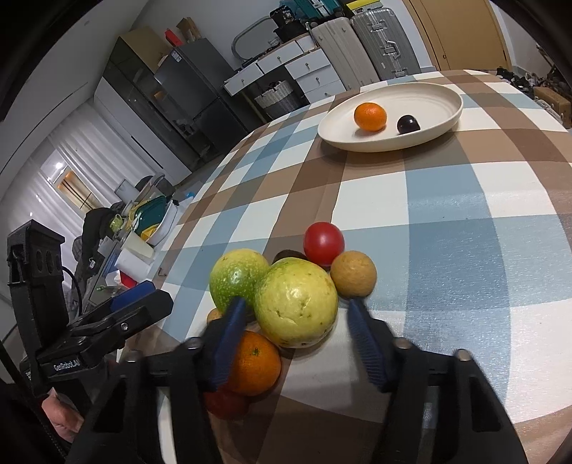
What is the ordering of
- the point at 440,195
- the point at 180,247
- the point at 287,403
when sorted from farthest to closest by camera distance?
1. the point at 180,247
2. the point at 440,195
3. the point at 287,403

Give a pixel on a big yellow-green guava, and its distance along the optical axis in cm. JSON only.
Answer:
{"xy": [296, 303], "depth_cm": 10.0}

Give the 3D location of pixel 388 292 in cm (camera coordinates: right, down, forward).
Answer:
(5.5, 2.7, 12.1)

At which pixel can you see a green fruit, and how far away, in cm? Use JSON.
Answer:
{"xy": [238, 276], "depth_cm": 13.8}

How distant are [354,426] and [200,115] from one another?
98.68 inches

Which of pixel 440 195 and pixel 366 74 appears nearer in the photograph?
pixel 440 195

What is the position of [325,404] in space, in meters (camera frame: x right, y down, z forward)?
(0.016, 0.087, 0.099)

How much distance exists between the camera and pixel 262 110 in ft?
5.98

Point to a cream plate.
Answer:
(447,118)

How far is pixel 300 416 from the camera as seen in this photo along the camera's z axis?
10.0 cm

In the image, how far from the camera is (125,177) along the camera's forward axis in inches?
94.64

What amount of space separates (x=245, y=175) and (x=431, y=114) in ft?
1.01

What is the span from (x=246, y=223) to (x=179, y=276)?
0.425ft

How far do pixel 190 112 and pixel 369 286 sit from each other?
2.52 metres

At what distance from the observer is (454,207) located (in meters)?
0.12

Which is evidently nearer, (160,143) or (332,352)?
(332,352)

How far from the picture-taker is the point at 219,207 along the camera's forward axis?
336mm

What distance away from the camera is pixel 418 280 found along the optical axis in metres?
0.11

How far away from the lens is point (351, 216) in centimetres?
17.4

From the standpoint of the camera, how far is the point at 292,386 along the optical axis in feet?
0.38
